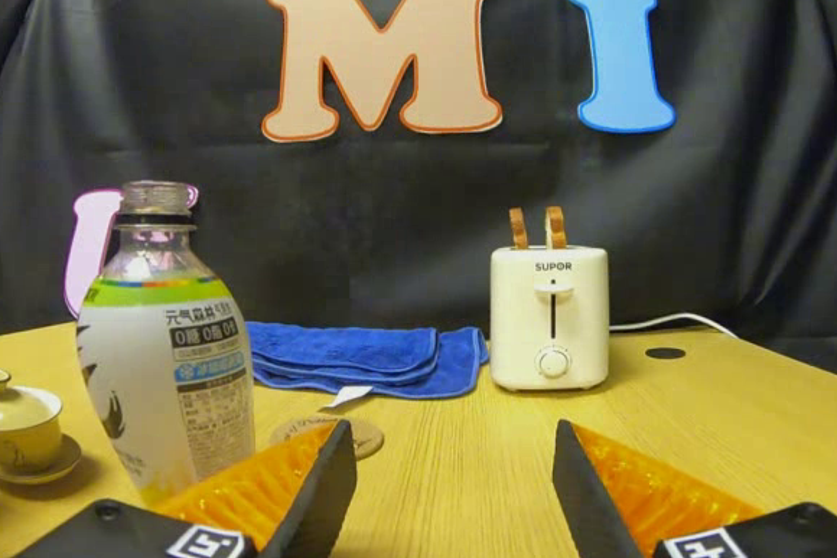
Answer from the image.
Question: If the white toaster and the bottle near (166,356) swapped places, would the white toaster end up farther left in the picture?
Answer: Yes

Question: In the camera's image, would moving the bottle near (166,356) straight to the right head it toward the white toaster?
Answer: Yes

